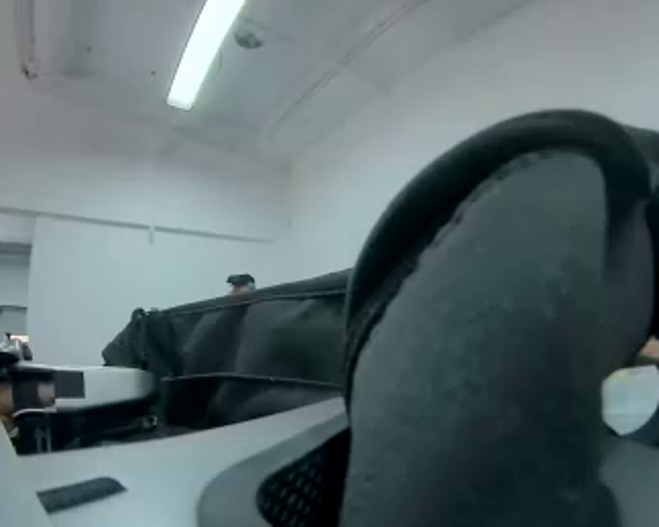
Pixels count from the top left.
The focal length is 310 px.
3D distance between the point at (x=222, y=131) and the point at (x=169, y=180): 2 ft.
Euclidean distance the point at (x=361, y=82) to the point at (x=324, y=149): 3 ft.
depth to the point at (x=169, y=180): 10 ft.
